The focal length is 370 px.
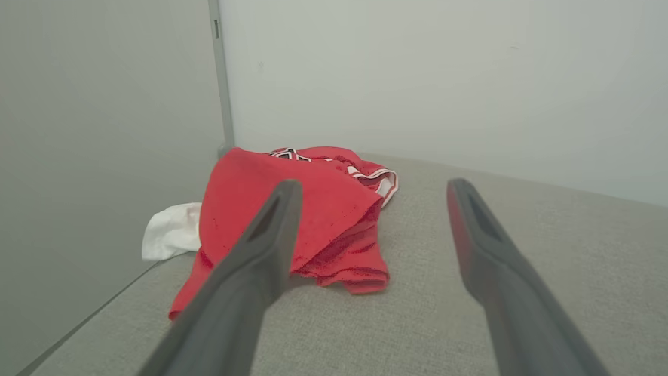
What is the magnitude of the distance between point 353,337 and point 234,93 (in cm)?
72.1

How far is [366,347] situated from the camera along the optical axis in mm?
268

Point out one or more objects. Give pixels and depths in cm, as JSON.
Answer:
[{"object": "garment", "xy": [328, 205], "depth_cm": 32.7}]

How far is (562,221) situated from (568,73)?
302 mm

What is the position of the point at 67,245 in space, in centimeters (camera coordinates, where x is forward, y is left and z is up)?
(62.8, 41.2, -8.8)

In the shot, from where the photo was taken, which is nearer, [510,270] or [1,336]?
[510,270]

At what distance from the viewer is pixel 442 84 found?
642 millimetres

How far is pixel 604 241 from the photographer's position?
34.2 cm

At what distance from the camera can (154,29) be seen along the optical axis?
66.8 centimetres

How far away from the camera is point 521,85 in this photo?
581 mm

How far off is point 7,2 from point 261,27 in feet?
1.30

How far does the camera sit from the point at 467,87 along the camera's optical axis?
2.044 ft

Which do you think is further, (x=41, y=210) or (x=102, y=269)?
(x=102, y=269)

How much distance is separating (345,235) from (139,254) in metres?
0.59

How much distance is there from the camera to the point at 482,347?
25.5 centimetres

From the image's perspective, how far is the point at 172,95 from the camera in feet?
2.42

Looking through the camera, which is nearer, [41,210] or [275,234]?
[275,234]

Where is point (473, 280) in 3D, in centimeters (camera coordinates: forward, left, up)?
(8.0, -3.1, -2.1)
